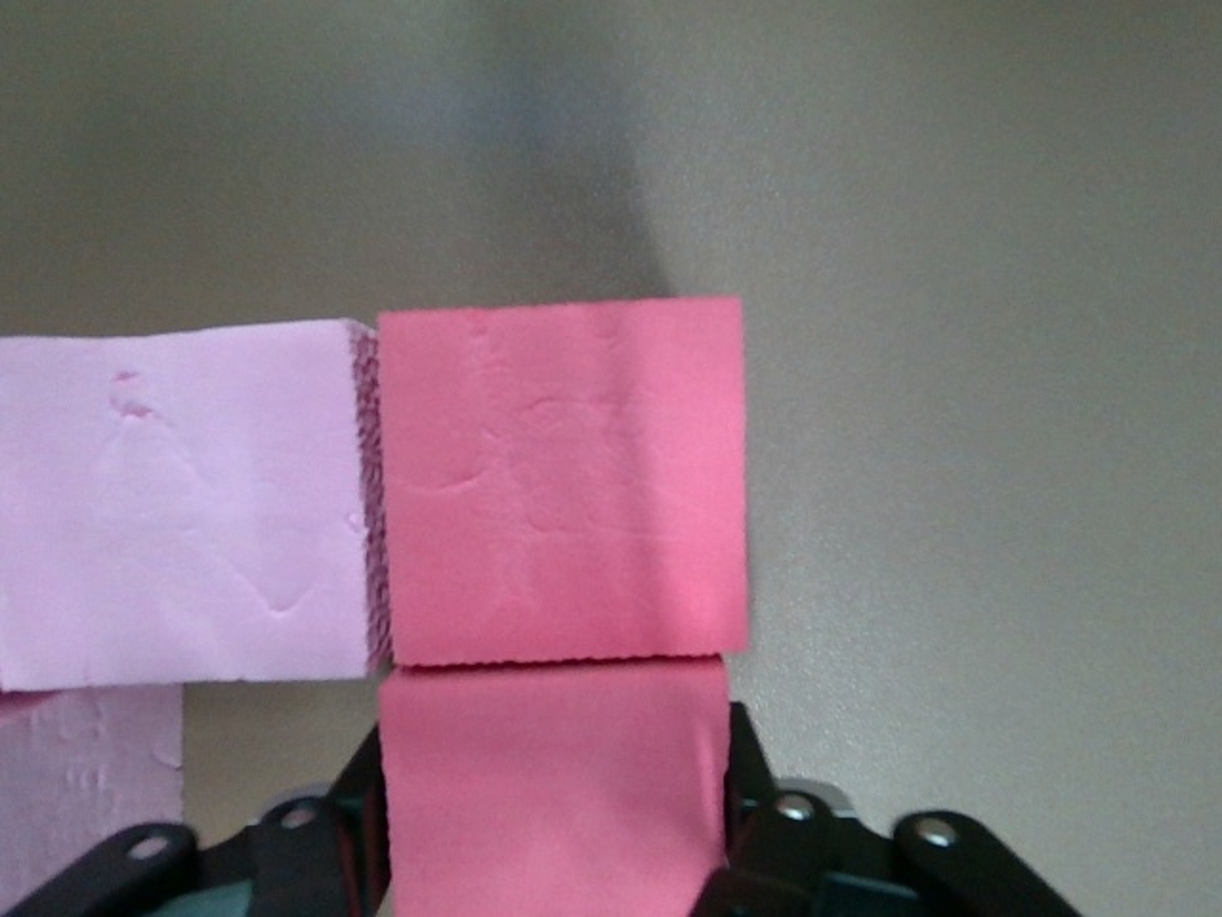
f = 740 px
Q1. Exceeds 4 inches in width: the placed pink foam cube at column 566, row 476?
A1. No

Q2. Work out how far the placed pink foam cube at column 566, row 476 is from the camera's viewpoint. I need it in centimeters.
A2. Around 12.2 centimeters.

